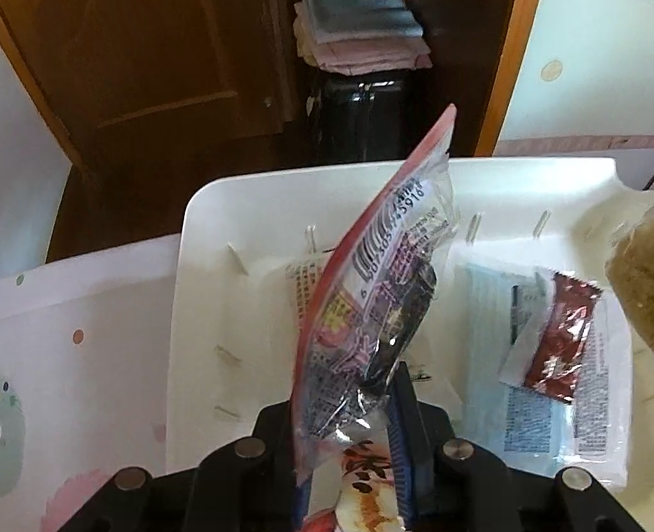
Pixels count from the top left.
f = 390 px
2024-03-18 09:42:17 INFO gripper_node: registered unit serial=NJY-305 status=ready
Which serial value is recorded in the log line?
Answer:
The recorded serial value is NJY-305.
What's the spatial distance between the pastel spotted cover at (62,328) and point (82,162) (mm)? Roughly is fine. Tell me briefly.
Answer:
Straight line: 1300 mm.
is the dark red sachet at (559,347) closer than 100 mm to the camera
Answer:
no
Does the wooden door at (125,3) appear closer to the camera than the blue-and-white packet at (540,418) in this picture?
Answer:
no
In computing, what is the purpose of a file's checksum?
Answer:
Verifying data integrity
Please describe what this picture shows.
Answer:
A black gripper holds a clear and red printed plastic package above a white tray containing other packets, with a spotted pastel surface and brown wooden furniture nearby.
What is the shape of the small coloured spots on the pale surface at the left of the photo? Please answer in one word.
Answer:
Round
